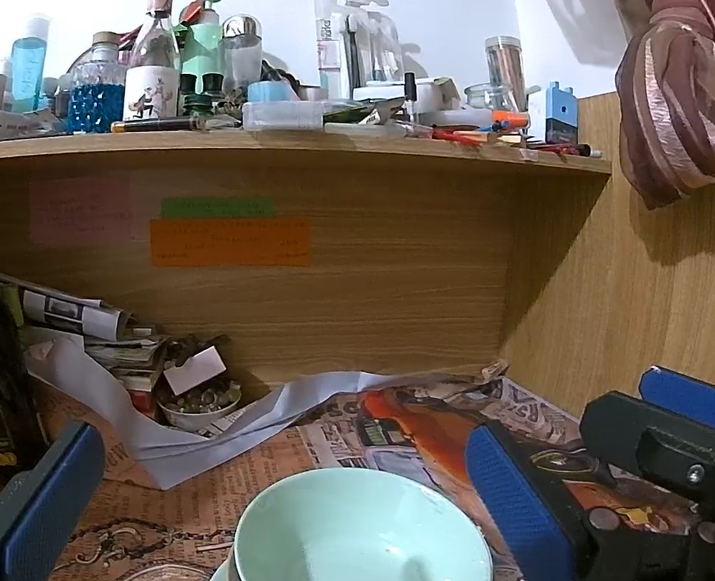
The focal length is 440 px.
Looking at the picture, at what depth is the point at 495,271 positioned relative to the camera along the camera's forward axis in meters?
0.667

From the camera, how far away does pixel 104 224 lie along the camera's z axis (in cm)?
49.7

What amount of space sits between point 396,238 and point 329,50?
270 mm

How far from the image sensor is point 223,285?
0.559 m

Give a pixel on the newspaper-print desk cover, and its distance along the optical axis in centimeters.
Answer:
(142, 551), 28.6 centimeters

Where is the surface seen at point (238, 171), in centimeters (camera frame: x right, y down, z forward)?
(-14.9, -15.4, 53.5)

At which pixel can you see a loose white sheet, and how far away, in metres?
[205,454], 0.447 metres

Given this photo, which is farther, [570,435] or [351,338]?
[351,338]

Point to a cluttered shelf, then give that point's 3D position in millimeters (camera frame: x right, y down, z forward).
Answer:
(257,142), at (-78, -119, 333)

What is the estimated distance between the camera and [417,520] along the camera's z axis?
26.1cm

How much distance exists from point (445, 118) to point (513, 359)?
0.383 m

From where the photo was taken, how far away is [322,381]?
2.024 ft

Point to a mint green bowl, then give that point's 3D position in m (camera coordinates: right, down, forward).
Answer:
[361,559], at (0.009, 0.174, 0.250)

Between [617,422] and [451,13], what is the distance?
0.684 m

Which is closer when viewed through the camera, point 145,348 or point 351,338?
point 145,348

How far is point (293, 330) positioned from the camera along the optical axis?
0.599m

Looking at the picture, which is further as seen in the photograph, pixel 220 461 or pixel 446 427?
pixel 446 427

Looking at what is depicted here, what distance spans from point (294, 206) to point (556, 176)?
35.8cm

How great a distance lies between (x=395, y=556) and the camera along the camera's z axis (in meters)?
0.254

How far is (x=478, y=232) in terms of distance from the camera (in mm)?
646

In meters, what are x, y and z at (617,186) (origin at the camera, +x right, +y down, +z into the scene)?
(0.304, -0.117, 0.435)
